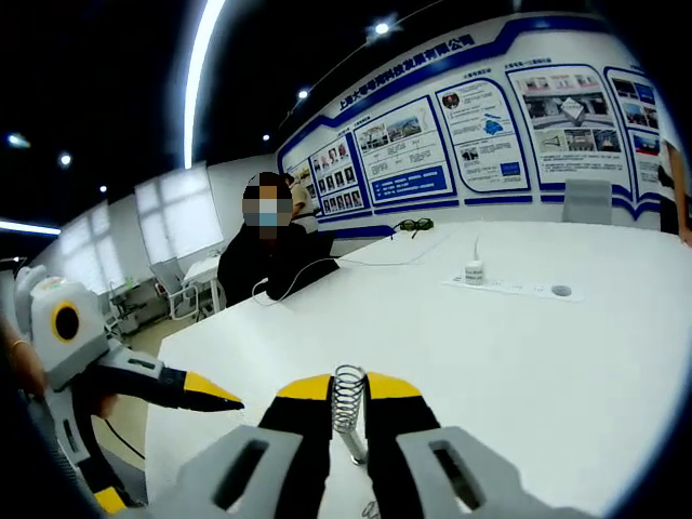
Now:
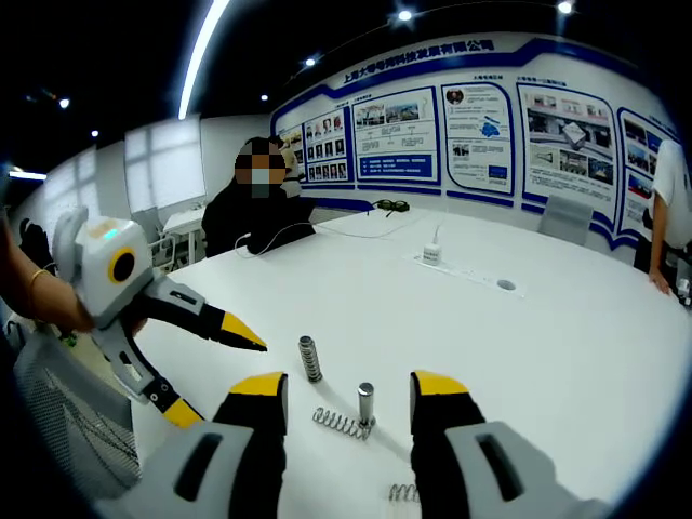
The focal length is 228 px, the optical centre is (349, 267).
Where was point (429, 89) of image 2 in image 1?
[425, 98]
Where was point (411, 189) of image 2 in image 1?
[429, 205]
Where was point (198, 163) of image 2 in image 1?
[212, 211]
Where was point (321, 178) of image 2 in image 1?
[337, 210]
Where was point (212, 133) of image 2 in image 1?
[221, 179]
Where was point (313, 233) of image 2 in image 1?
[336, 268]
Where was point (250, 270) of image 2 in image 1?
[272, 318]
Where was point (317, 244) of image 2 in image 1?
[343, 280]
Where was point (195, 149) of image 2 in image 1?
[206, 197]
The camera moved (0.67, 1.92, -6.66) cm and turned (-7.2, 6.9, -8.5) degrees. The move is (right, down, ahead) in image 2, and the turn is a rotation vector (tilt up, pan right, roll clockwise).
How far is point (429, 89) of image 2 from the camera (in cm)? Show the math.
In image 1: (425, 98)
Lens distortion: too large to triangulate
Estimated depth ≈ 166.0 cm
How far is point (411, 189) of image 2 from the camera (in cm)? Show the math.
In image 1: (429, 205)
Lens distortion: small
With the camera's turn undone = (429, 205) rotated by (7.2, -6.9, 8.5) degrees = (412, 187)
Parallax in y = 187 − 189 = -2 px, too small to triangulate
Estimated depth ≈ 236.2 cm
